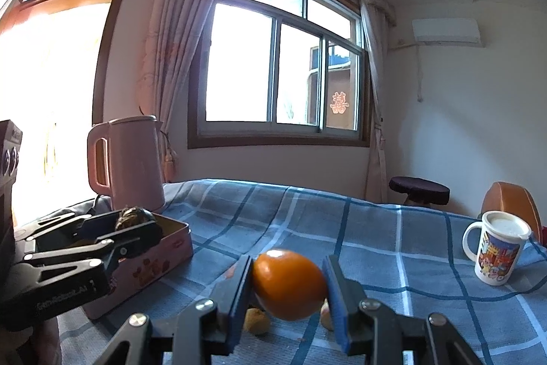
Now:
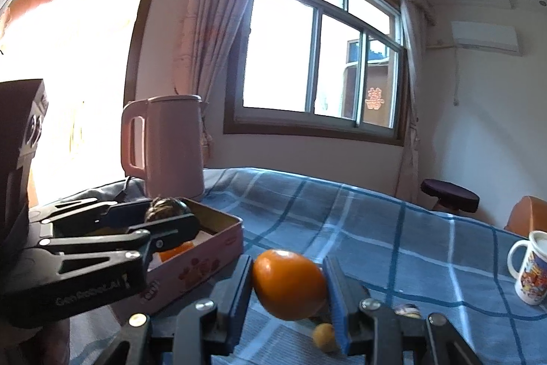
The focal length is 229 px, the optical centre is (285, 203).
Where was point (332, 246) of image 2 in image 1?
[275, 243]
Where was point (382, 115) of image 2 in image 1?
[347, 118]
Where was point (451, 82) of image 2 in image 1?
[414, 79]
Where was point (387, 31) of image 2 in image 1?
[348, 35]
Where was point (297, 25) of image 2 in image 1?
[256, 36]
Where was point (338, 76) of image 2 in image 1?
[302, 83]
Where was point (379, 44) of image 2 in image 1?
[341, 48]
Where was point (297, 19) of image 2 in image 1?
[256, 30]
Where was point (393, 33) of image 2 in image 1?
[354, 36]
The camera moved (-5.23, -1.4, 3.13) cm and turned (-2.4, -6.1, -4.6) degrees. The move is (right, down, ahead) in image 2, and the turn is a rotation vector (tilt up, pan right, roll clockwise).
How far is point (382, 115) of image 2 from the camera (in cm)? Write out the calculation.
In image 1: (347, 118)
Lens distortion: too large to triangulate
Depth by eye ≈ 205.6 cm
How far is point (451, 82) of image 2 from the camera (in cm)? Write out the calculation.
In image 1: (414, 79)
Lens distortion: too large to triangulate
Depth by eye ≈ 172.4 cm
